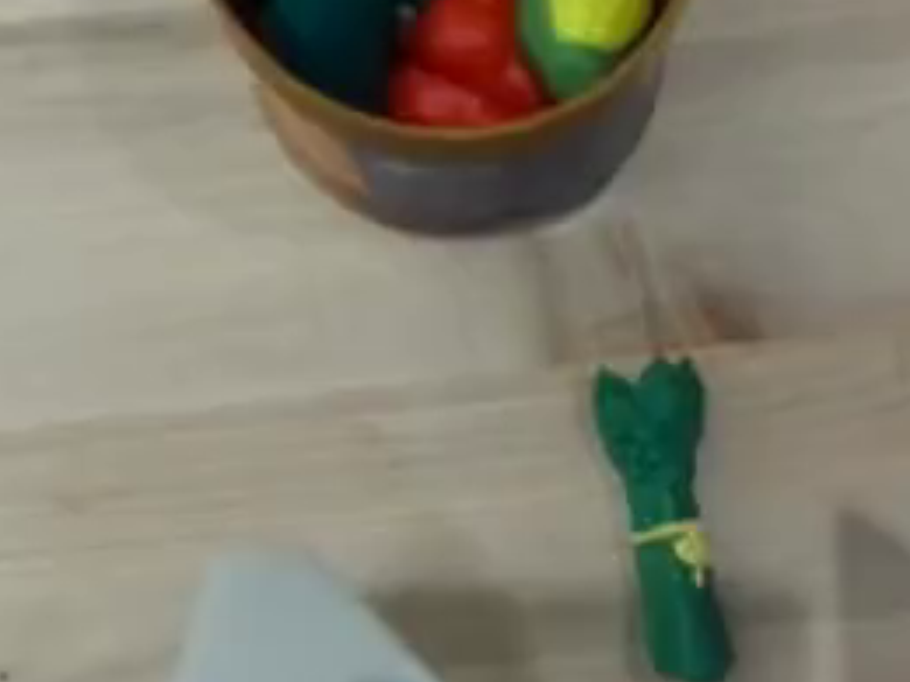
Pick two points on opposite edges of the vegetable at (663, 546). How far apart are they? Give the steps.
True size: about 10.3 cm
Opposite edges: (646, 366), (676, 679)
Size in pixels = sqrt((676 - 646)^2 + (679 - 366)^2) = 314 px
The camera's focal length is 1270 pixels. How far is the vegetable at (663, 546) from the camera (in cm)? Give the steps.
Depth = focal length * true size / size in pixels = 1270 * 10.3 / 314 = 41.7 cm
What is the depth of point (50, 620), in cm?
40.1
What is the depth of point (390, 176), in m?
0.38
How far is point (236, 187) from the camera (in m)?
0.46
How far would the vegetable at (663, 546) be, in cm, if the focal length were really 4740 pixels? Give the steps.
Depth = focal length * true size / size in pixels = 4740 * 10.3 / 314 = 155.5 cm
